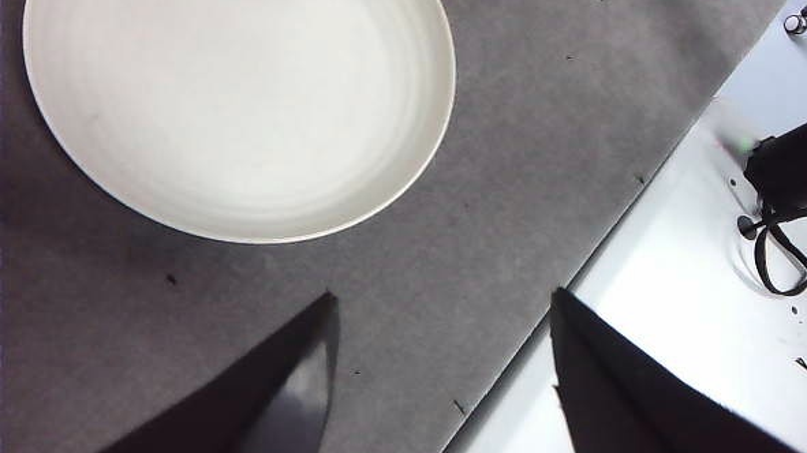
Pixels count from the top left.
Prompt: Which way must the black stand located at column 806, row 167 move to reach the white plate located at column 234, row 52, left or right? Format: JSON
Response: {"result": "left"}

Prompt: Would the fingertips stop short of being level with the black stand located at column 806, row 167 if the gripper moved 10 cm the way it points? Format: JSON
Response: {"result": true}

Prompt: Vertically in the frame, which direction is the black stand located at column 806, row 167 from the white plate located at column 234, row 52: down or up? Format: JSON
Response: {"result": "down"}

